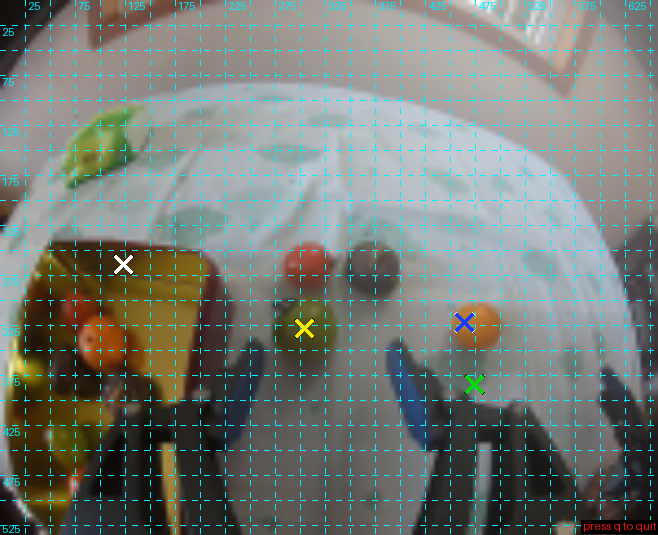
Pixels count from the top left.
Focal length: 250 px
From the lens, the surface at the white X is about 14cm away.
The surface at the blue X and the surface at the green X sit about 5cm from each other.
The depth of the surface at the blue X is 15cm.
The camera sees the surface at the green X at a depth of 15cm.
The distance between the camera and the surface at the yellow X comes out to 13cm.
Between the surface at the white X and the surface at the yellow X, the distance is 14cm.
